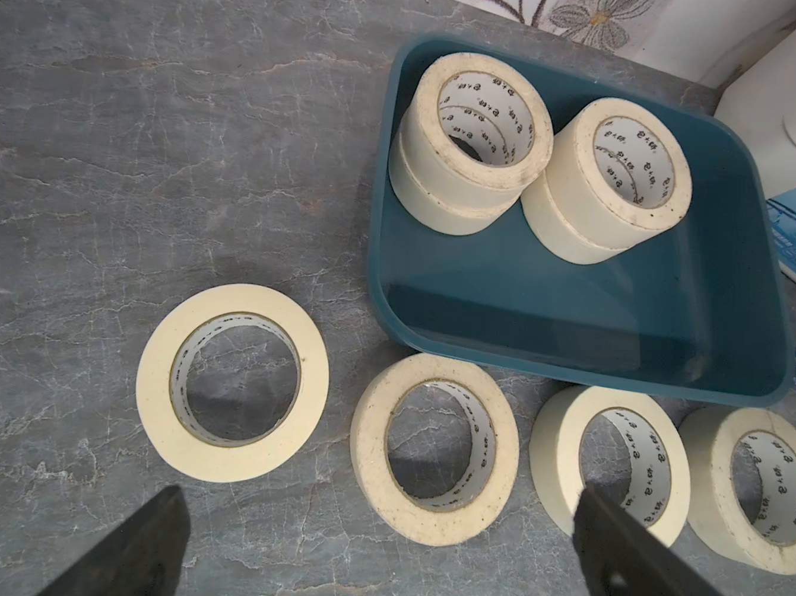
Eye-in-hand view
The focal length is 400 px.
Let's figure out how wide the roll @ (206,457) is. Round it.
12 cm.
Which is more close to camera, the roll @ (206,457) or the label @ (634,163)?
The roll.
